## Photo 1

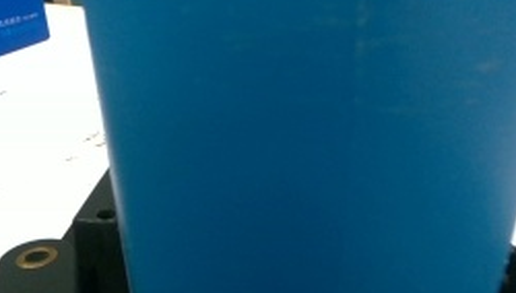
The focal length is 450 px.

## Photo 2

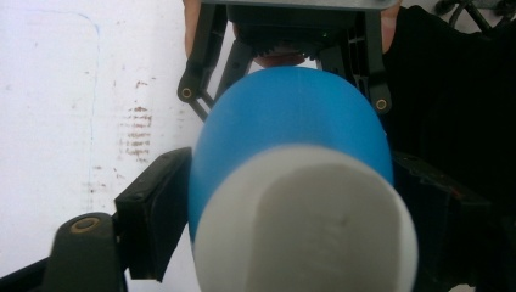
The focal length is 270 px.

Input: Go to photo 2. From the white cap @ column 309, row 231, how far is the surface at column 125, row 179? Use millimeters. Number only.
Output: 349
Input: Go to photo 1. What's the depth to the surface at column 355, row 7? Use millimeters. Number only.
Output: 42
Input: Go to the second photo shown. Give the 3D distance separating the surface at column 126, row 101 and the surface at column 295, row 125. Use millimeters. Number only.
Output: 340
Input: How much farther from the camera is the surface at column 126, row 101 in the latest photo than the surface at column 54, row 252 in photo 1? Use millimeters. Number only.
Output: 272
